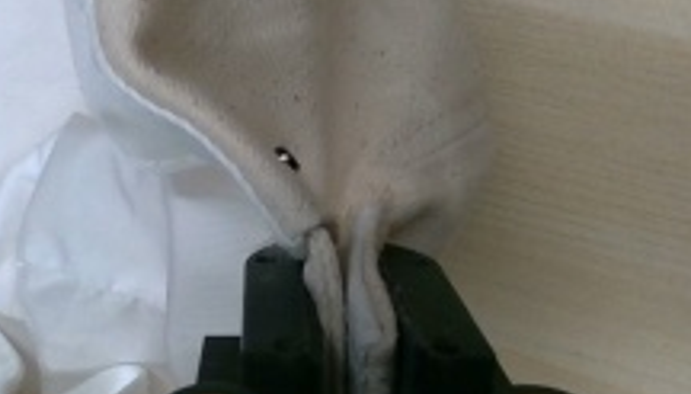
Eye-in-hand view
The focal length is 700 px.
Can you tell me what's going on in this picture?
Black gripper jaws are pinching a piece of beige fabric above a pale wood-grain surface, with some white material lying to the left.
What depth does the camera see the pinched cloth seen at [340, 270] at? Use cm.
9.4
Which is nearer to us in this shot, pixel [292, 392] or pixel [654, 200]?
pixel [292, 392]
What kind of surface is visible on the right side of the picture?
Light wood-grain surface
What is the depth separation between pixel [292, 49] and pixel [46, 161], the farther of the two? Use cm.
7.5
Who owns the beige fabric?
I can't tell who owns it from the photo.
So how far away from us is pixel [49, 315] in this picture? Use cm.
18.5
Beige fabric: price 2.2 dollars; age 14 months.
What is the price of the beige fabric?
The beige fabric's price is 2.2 dollars.
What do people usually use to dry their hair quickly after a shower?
A hair dryer
